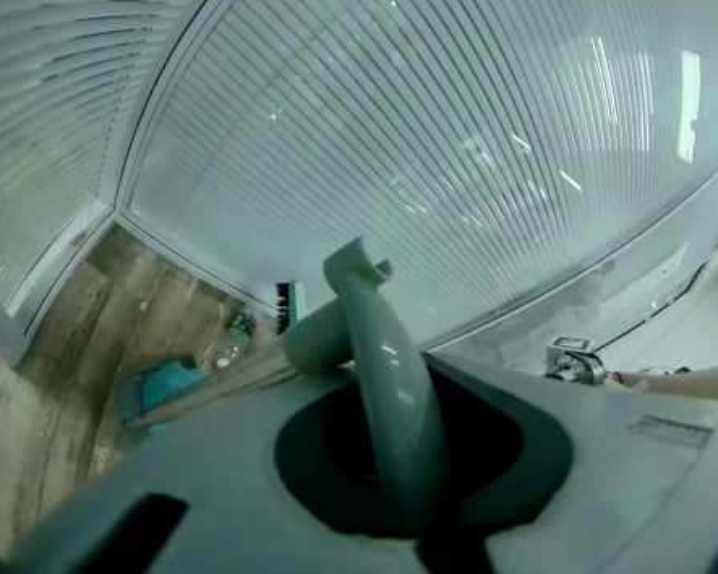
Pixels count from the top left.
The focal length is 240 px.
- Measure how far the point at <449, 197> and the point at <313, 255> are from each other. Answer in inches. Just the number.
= 15.8
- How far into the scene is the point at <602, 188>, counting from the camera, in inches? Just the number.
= 18.4
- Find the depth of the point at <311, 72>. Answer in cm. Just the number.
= 32.8
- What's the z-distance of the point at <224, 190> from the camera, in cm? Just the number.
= 52.4
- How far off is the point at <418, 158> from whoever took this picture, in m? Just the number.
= 0.455
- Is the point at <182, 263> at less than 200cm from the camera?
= yes
